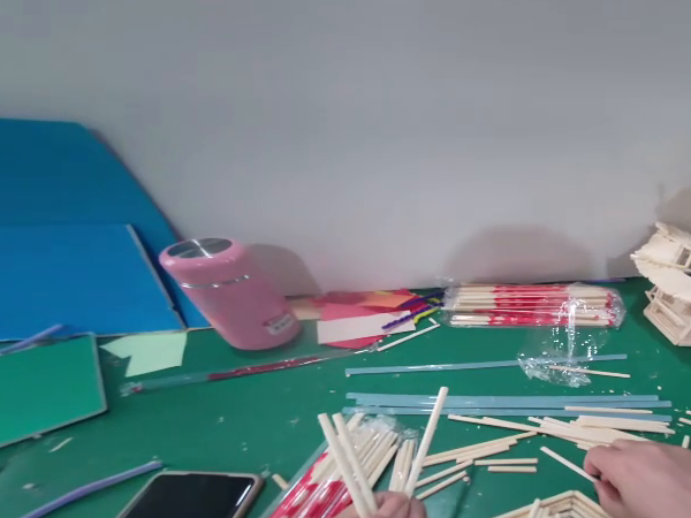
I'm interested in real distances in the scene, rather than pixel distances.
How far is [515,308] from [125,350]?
16.63 inches

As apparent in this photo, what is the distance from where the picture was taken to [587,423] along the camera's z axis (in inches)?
9.53

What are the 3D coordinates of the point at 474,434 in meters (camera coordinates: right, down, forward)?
(0.095, 0.196, 0.271)

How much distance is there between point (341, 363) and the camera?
1.302 ft

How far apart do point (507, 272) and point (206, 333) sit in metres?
0.368

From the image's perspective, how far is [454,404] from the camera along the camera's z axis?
0.307 m

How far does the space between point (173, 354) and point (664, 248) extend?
0.577 meters

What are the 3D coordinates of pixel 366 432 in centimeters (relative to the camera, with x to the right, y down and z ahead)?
(0.9, 18.6, 29.3)

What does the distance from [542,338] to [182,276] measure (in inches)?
13.43

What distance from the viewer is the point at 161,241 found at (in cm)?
47.9

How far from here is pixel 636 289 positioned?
0.422m

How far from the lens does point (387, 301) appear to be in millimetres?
483

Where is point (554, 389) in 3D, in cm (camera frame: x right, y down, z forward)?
(18.5, 16.2, 28.9)

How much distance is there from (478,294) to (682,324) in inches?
9.76

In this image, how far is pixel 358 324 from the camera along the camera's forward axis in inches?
17.68

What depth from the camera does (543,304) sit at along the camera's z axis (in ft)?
1.276

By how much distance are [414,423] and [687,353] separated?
1.060 feet

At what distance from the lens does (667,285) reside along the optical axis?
28.4 cm
